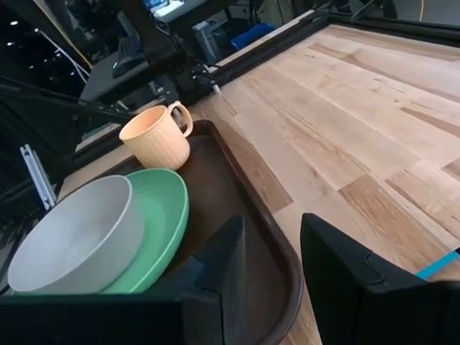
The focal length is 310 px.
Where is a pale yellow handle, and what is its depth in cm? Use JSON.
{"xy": [176, 104], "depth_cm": 55.2}
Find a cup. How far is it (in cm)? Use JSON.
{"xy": [153, 138], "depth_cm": 47.7}
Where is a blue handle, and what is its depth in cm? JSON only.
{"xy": [451, 257], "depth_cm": 23.5}
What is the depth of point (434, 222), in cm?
26.4
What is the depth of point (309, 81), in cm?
56.0
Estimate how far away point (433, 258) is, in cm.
24.3
